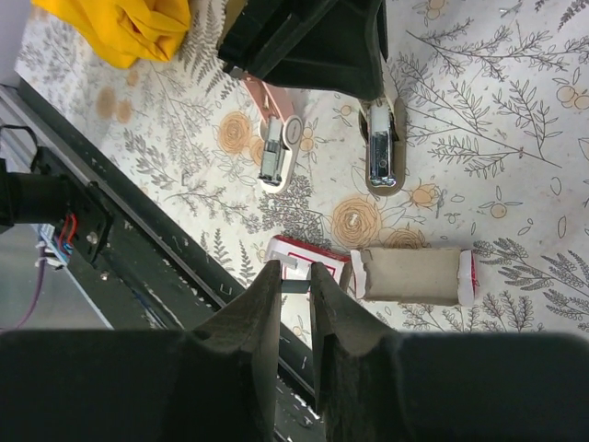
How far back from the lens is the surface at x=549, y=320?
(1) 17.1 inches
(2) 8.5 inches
(2) 8.5 inches

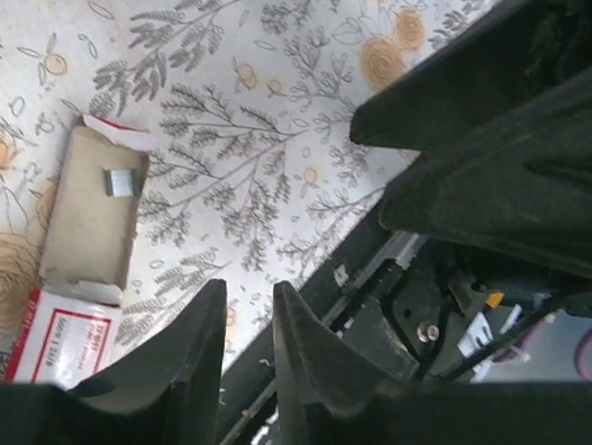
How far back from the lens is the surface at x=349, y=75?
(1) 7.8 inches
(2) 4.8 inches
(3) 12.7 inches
(3) 12.7 inches

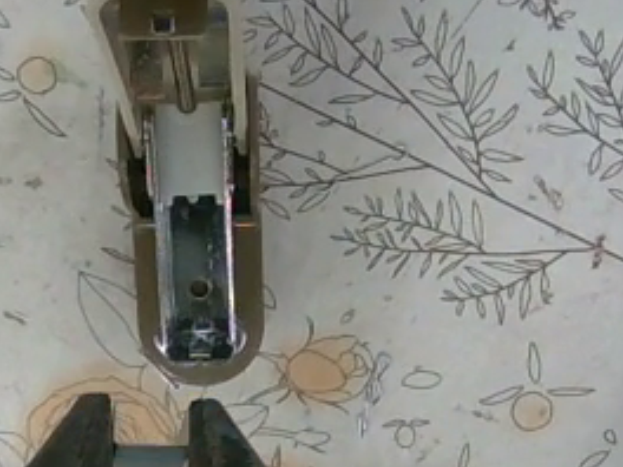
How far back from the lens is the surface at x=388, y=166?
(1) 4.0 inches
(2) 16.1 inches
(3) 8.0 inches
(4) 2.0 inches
(3) 8.0 inches

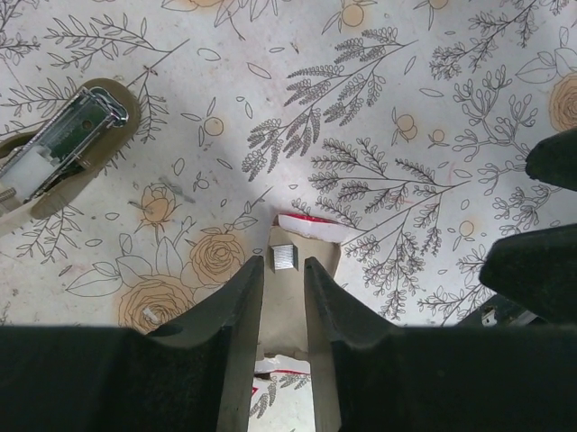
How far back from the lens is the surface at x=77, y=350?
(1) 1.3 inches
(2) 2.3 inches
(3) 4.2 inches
(1) 1.3 inches

